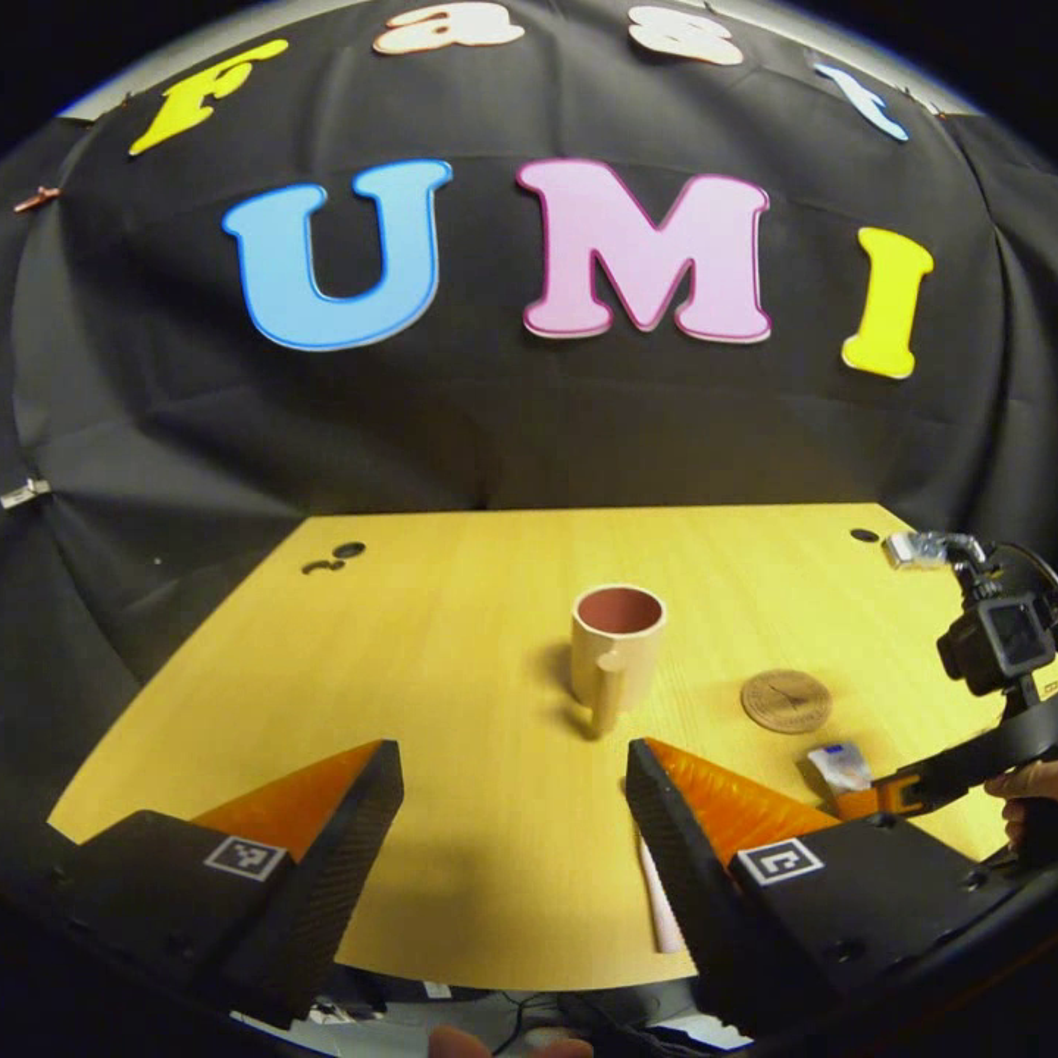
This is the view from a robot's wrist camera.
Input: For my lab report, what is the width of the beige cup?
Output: ~2.8 in
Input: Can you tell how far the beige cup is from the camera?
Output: ~16.3 in
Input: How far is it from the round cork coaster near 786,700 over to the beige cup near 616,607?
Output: ~7.8 in
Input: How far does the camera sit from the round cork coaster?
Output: ~14.4 in
